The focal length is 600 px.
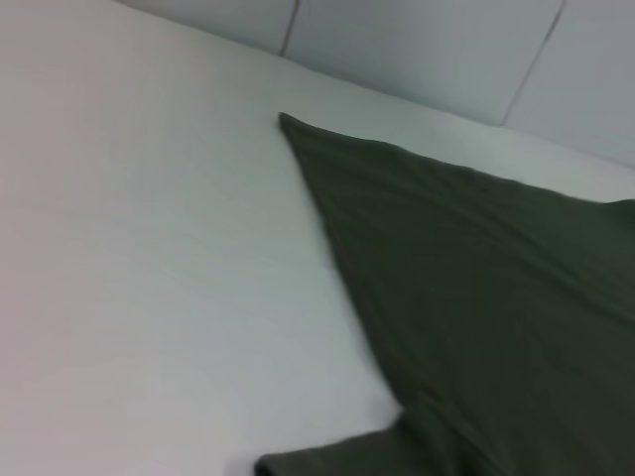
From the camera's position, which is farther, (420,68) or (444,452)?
(420,68)

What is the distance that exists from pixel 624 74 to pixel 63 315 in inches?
40.07

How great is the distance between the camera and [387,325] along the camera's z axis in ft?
1.174

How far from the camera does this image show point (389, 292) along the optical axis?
395 millimetres

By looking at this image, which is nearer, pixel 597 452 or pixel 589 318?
pixel 597 452

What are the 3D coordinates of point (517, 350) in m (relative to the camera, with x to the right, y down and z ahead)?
(0.131, 0.069, 0.386)

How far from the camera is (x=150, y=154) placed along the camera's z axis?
45.7cm

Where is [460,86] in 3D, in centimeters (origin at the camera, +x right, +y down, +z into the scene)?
(23.7, -24.6, 96.2)

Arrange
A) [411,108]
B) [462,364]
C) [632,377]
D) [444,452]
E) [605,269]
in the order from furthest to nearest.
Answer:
[411,108] → [605,269] → [632,377] → [462,364] → [444,452]

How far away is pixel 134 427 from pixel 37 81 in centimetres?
37.3

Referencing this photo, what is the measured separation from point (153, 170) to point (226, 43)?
0.469 meters

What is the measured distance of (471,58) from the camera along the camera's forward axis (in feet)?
3.087

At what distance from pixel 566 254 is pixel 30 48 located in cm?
53.7

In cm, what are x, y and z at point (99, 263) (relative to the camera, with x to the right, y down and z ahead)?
(-11.0, 1.1, 31.7)

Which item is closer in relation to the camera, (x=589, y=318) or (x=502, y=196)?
(x=589, y=318)

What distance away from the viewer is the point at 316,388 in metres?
0.290

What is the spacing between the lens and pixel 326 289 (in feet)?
1.226

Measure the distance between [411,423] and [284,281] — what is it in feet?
0.382

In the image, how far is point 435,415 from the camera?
298mm

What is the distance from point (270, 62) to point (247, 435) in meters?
0.679

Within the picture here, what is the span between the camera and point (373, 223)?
484 mm

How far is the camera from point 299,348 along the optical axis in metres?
0.312

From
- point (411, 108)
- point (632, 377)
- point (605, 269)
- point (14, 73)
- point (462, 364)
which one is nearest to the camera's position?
point (462, 364)
